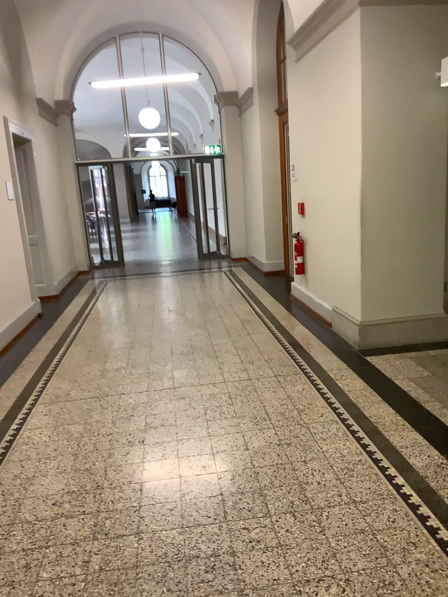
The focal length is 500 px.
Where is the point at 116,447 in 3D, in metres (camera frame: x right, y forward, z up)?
(-0.65, 2.97, -0.90)

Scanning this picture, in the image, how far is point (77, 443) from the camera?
3.05 m

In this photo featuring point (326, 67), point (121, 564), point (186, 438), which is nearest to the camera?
point (121, 564)

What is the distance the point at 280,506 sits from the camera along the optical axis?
233 cm

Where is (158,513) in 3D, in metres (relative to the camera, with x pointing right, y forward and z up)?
(-0.31, 2.35, -1.03)

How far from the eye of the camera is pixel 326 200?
4945 millimetres

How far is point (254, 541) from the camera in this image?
213cm

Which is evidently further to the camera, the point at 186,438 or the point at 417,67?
the point at 417,67

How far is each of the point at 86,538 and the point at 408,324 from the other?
3.27m

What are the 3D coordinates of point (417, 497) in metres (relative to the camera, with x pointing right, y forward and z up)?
(0.90, 2.33, -0.94)

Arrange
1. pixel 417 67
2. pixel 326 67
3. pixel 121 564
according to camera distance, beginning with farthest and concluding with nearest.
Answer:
pixel 326 67, pixel 417 67, pixel 121 564

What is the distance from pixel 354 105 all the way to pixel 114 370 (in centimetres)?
301

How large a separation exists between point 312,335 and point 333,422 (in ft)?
5.82

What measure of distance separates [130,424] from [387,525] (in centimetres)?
173

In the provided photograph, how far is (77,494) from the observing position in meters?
2.54

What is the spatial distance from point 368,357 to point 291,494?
6.78 feet

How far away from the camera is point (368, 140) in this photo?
13.4 feet

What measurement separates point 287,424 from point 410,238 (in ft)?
7.08

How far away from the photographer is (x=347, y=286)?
4625mm

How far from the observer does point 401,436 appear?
288cm

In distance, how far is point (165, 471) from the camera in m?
2.69
